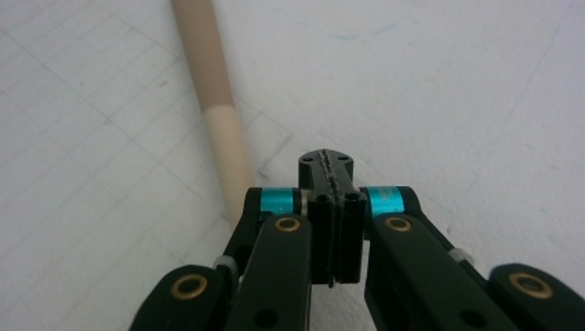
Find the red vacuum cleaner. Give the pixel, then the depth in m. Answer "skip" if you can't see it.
skip
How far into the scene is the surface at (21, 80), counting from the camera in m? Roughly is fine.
The surface at (21, 80) lies at roughly 0.15 m from the camera.
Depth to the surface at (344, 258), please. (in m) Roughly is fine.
From the viewpoint of this photo, the surface at (344, 258) is 0.08 m away.
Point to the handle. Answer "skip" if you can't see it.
(214, 97)
